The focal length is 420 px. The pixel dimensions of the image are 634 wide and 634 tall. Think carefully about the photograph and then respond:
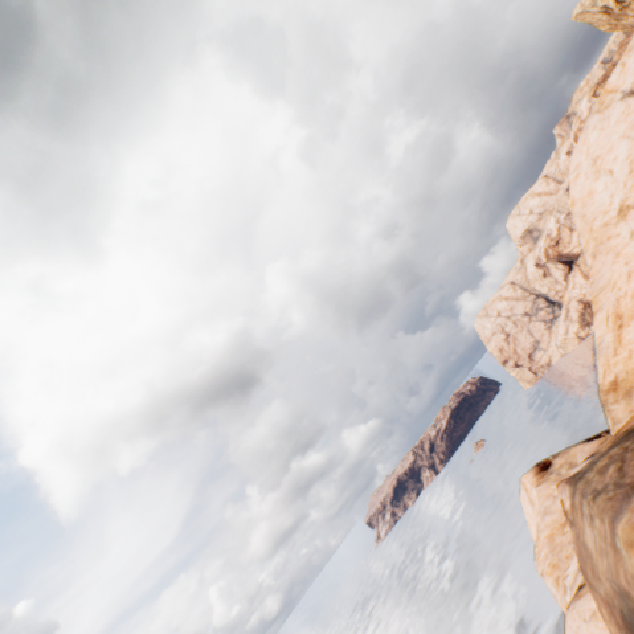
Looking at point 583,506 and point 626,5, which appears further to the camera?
point 626,5

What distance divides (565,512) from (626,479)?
2.45m

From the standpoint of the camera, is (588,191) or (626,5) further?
(626,5)

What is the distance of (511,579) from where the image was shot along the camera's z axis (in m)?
66.6

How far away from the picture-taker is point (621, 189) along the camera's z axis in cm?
1456

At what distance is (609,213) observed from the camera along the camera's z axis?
49.0ft

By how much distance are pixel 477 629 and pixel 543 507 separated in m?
60.6

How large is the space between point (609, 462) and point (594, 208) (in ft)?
35.8

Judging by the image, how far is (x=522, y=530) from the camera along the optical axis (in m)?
75.7

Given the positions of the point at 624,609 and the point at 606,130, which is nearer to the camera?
the point at 624,609

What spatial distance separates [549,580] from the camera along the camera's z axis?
1749 centimetres

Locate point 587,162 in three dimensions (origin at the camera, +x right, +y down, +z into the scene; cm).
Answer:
(955, -545, 1625)

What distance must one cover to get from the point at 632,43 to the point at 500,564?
80.7 m

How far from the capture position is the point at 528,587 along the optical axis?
2389 inches

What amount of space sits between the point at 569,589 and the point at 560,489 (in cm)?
894

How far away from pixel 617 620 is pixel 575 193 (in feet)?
46.3

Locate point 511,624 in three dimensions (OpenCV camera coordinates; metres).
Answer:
(26.03, 41.88, 57.71)

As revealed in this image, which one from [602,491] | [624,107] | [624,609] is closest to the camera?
[624,609]

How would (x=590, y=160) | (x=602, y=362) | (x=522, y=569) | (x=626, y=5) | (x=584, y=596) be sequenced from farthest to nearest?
(x=626, y=5) → (x=522, y=569) → (x=590, y=160) → (x=602, y=362) → (x=584, y=596)

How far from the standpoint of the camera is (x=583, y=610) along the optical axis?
11.7m

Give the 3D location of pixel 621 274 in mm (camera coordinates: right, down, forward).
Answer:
(9306, -1227, 13943)

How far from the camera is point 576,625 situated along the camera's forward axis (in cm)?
1170

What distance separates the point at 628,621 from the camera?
654cm
